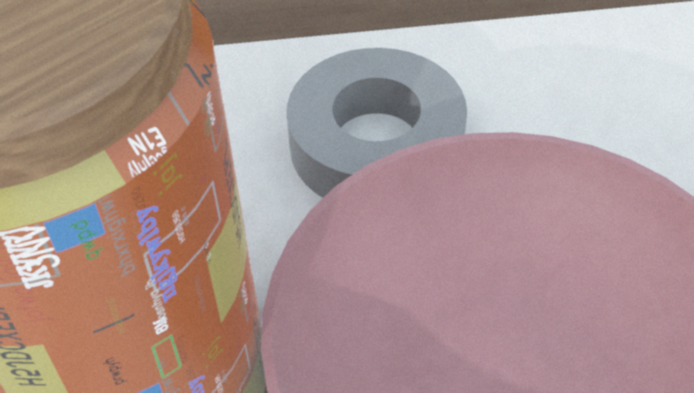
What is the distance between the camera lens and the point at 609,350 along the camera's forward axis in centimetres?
29.8

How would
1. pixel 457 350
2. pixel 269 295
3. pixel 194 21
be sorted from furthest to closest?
pixel 457 350 → pixel 269 295 → pixel 194 21

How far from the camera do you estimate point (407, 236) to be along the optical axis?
0.315 m

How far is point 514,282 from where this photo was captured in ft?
1.034

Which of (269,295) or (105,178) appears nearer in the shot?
(105,178)

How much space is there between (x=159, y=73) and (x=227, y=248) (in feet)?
0.197

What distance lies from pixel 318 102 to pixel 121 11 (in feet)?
0.574

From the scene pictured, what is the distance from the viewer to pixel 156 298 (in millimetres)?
205

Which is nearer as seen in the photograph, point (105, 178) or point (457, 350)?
point (105, 178)

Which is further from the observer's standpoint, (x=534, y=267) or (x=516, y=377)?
(x=534, y=267)

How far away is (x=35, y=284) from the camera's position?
0.602 feet

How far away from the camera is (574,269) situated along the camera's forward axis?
0.314 meters

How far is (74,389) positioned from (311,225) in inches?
3.88

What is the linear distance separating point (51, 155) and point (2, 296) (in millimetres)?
36

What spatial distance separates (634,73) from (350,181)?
5.71 inches

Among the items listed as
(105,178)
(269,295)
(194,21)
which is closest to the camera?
(105,178)

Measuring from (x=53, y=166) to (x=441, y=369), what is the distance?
0.530ft

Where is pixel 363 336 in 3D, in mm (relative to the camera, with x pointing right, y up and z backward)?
(5, -43, -299)

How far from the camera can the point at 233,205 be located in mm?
225

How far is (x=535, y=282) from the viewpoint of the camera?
0.315 m

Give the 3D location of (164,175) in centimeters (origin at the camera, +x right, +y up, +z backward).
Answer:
(-3.5, 0.4, -18.4)

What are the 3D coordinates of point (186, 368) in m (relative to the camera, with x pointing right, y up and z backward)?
(-0.039, -0.041, -0.230)

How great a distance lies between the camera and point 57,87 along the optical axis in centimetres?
16.4
